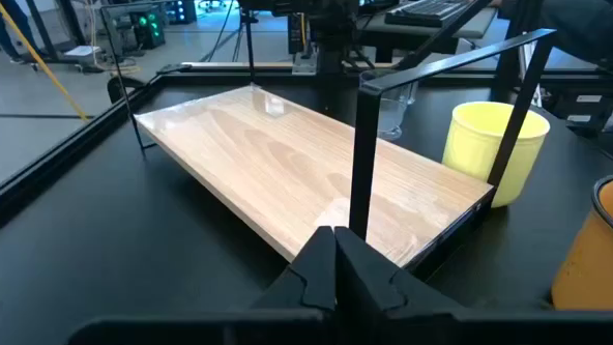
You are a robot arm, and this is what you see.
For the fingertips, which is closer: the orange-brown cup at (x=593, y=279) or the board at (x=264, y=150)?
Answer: the orange-brown cup
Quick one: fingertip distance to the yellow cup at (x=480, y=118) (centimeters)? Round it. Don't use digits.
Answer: thirty-three centimetres
